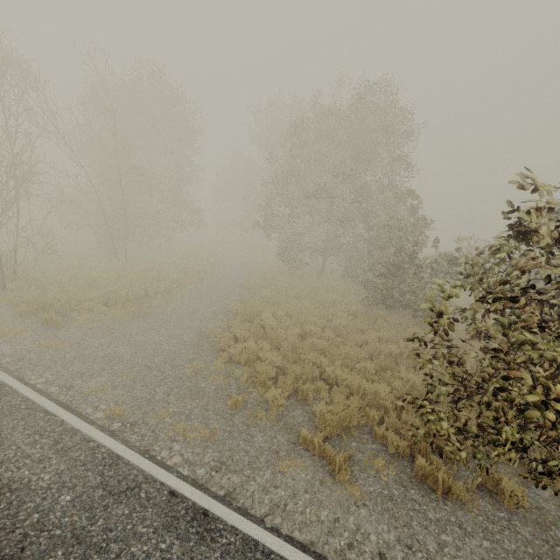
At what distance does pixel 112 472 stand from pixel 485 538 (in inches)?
222

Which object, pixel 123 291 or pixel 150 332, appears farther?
pixel 123 291

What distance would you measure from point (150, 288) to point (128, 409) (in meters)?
9.23

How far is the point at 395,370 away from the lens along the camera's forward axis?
8609 mm

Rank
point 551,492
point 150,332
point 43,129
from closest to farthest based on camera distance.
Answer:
point 551,492 → point 150,332 → point 43,129

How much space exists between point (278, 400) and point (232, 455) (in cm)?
161

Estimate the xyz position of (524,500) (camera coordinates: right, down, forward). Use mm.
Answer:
(3910, 3518, 4477)

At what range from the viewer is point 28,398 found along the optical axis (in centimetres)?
550

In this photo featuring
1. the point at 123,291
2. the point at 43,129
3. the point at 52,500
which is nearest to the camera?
the point at 52,500

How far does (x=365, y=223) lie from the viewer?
15.3m

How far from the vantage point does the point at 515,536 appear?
4.23 m

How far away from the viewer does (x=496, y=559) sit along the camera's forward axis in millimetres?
3893

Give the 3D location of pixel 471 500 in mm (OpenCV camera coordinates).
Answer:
(3233, 3721, 4734)

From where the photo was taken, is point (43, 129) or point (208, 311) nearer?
point (208, 311)

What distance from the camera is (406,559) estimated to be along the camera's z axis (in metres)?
3.76

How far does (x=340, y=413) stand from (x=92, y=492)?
4477 millimetres

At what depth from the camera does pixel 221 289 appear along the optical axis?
15844 millimetres

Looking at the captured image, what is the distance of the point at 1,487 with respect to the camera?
379 centimetres

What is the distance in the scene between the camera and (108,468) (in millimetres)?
4293

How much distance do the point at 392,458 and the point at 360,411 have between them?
3.19 feet

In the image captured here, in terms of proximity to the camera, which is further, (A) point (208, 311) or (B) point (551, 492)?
(A) point (208, 311)

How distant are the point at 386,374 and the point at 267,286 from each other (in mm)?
9017

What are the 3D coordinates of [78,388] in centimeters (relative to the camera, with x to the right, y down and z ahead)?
(-445, 240, 618)
